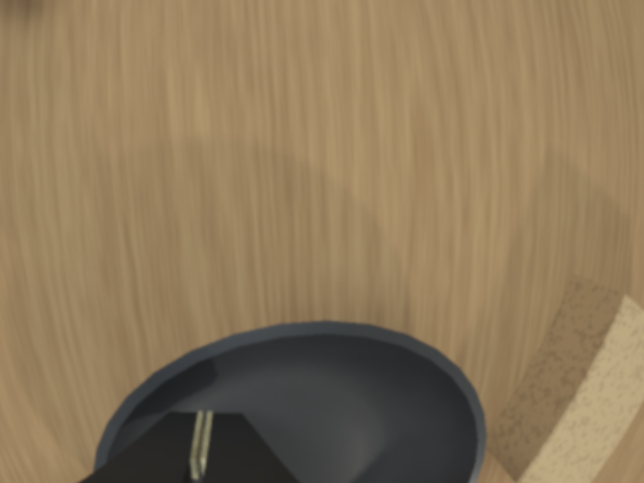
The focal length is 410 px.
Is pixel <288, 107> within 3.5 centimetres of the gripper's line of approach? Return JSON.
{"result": false}

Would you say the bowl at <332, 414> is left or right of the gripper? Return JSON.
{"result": "right"}

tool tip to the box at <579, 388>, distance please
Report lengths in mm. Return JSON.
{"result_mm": 111}

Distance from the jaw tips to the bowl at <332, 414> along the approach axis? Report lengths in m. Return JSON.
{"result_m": 0.011}

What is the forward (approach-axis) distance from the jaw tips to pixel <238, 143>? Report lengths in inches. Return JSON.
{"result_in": 0.5}

